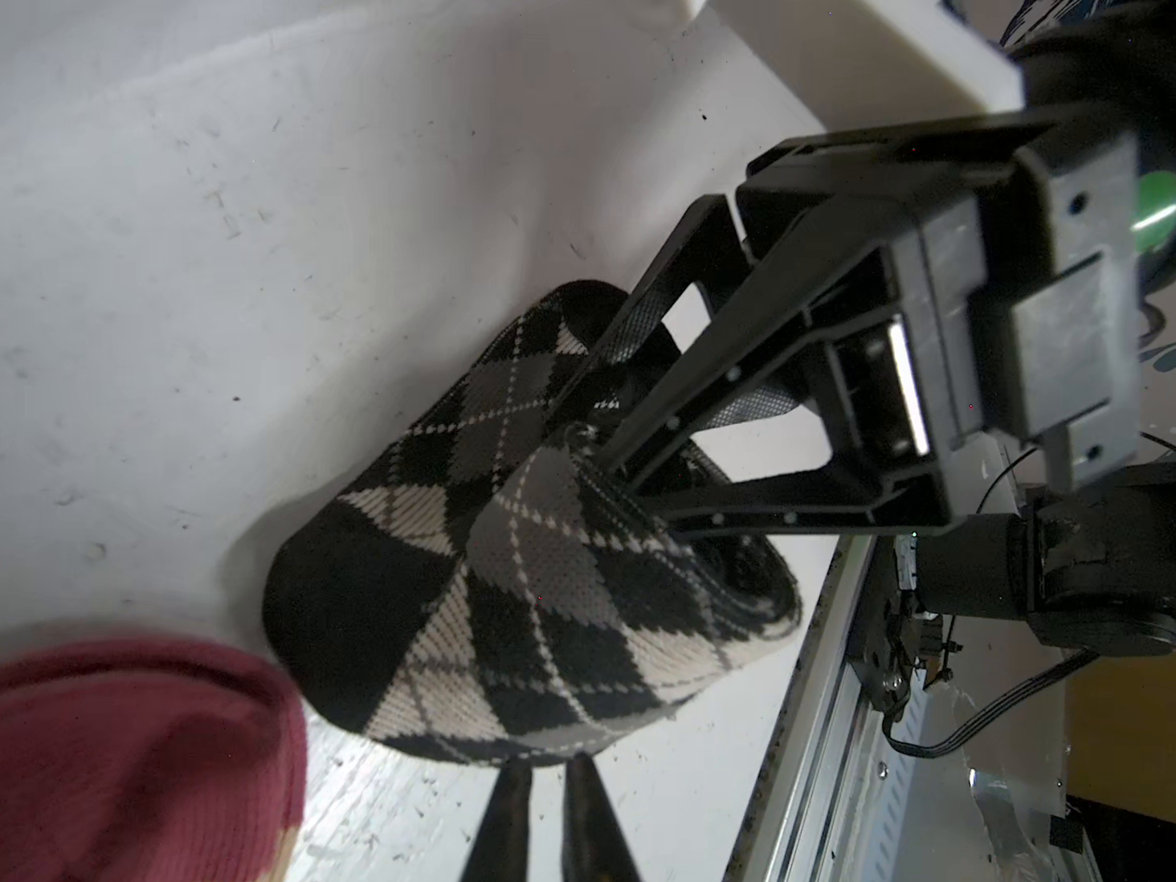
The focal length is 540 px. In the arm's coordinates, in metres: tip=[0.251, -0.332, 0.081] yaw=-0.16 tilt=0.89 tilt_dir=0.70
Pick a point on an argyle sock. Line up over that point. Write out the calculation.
Argyle sock: at (487, 585)
Where the gripper would land: (455, 743)
Gap right in the image: about -0.001 m
Gap up in the image: about 0.031 m
Image right, in the arm's axes = (cos(yaw), sin(yaw)) = (cos(-0.16), sin(-0.16)) = (0.987, -0.159)
Image up, in the arm's axes = (-sin(yaw), cos(yaw)) = (0.159, 0.987)
Move = gap right * image right + gap up * image up = -0.001 * (0.987, -0.159) + 0.031 * (0.159, 0.987) = (0.004, 0.031) m
Goal = tip + move = (0.251, -0.332) + (0.004, 0.031) = (0.255, -0.301) m
Distance to move = sqrt(0.004^2 + 0.031^2) = 0.031 m
Lined up before moving (within 0.02 m)? 0.031 >= 0.02, so no
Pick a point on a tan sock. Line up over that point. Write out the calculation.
Tan sock: at (27, 794)
Where the gripper would land: (455, 743)
Gap right in the image: about -0.069 m
Gap up in the image: about 0.000 m
Image right, in the arm's axes = (cos(yaw), sin(yaw)) = (cos(-0.16), sin(-0.16)) = (0.987, -0.159)
Image up, in the arm's axes = (-sin(yaw), cos(yaw)) = (0.159, 0.987)
Move = gap right * image right + gap up * image up = -0.069 * (0.987, -0.159) + 0.000 * (0.159, 0.987) = (-0.068, 0.011) m
Goal = tip + move = (0.251, -0.332) + (-0.068, 0.011) = (0.183, -0.321) m
Distance to move = sqrt((-0.068)^2 + 0.011^2) = 0.069 m
Lined up before moving (within 0.02 m)? 0.069 >= 0.02, so no
